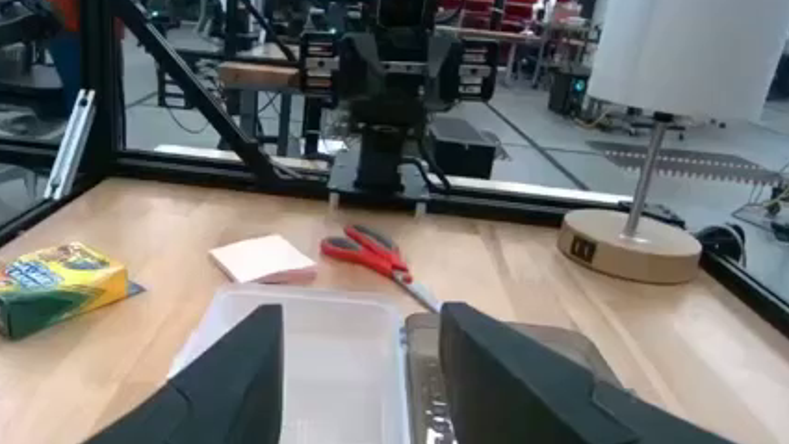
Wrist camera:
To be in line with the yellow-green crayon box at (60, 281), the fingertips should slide 0.20 m left.
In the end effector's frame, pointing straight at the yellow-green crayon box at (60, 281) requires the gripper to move down.
